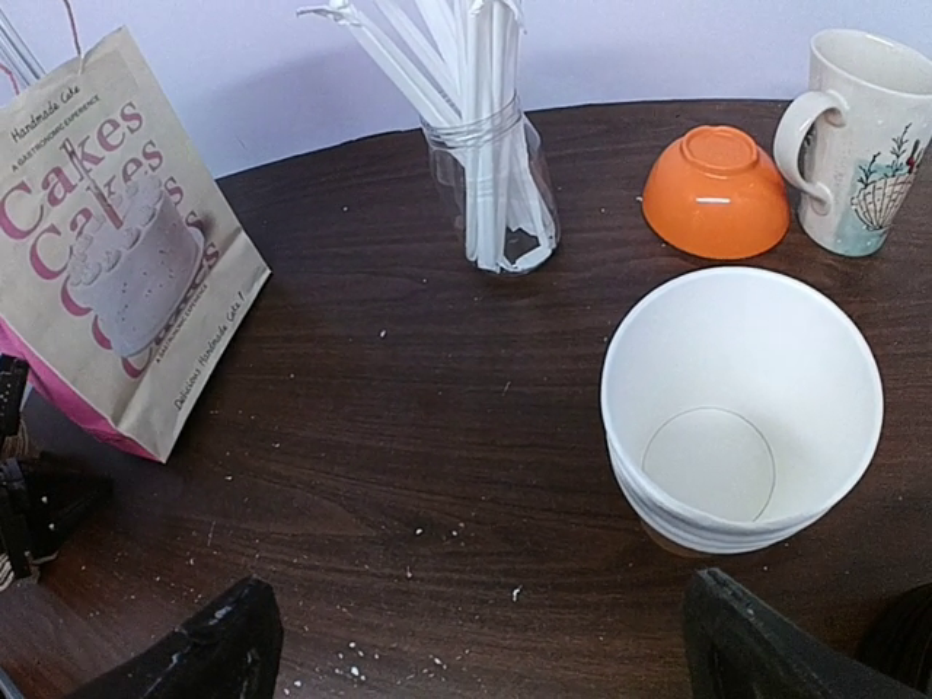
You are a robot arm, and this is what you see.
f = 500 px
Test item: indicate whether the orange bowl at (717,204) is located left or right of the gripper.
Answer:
right
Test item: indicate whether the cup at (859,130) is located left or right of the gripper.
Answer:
right
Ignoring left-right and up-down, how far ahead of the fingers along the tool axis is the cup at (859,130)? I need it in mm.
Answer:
172 mm
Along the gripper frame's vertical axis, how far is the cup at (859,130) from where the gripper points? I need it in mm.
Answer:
up 119 mm
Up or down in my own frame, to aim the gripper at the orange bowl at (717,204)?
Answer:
up
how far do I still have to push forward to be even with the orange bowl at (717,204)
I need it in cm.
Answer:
24.3 cm
